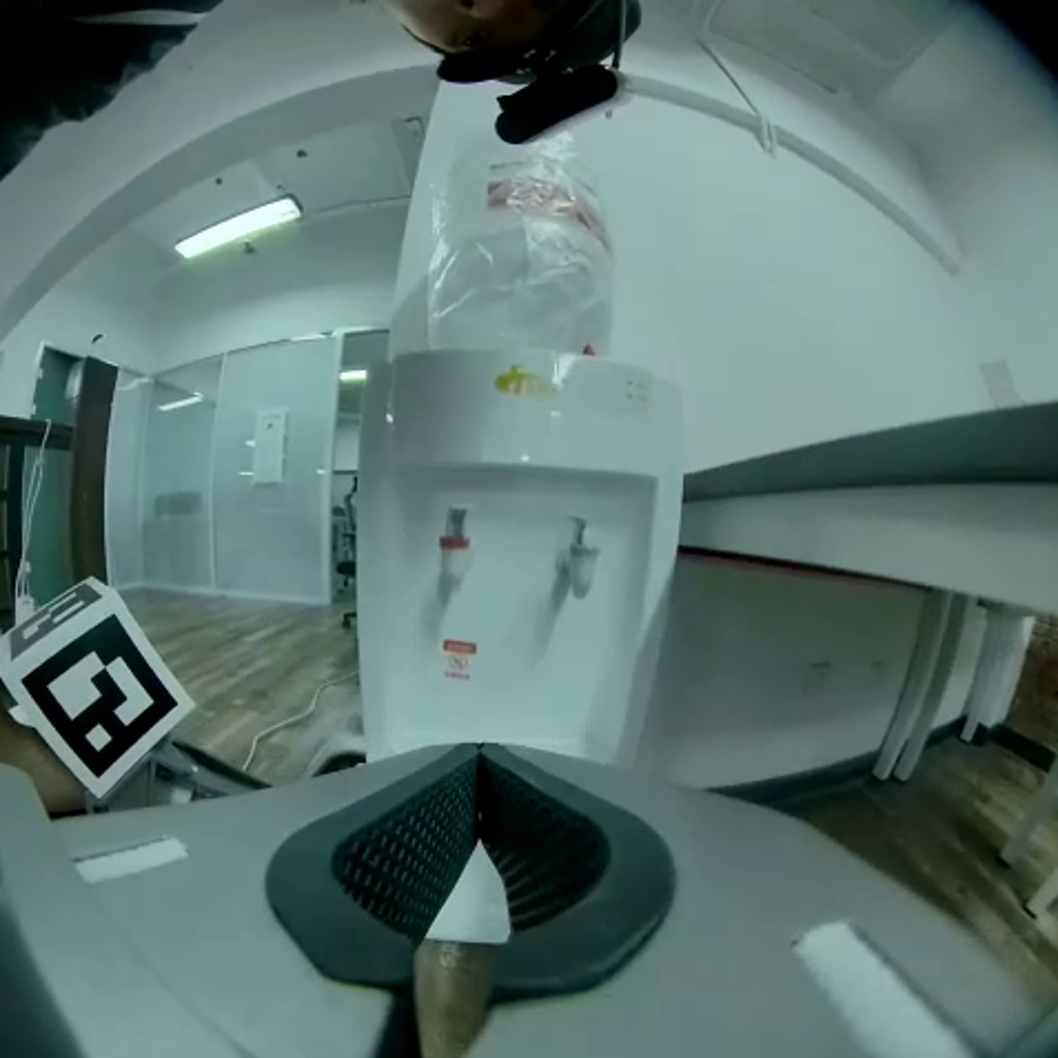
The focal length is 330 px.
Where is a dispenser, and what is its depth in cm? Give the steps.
Location: (515, 555)
Opposite edges: (357, 553), (672, 556)
Size in the image = √((672 - 357)² + (556 - 553)²) = 315 px
True size ≈ 28.9 cm
Distance = focal length × true size / size in the image = 330 × 28.9 / 315 = 30.3 cm
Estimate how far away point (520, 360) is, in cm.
25.5
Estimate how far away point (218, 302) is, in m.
2.18
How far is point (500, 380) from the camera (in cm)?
26.0
